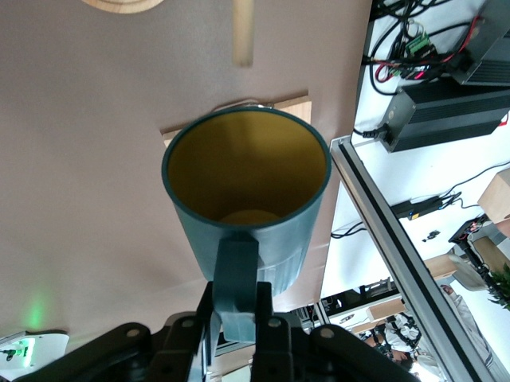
Operator: Length of the teal cup at (x=247, y=170)?
Robot: 108 millimetres.
Operator: Jaw opening for the teal cup at (x=247, y=170)?
Robot: 70 millimetres.
Operator: the depth at the teal cup at (x=247, y=170)?
Robot: 204 millimetres.
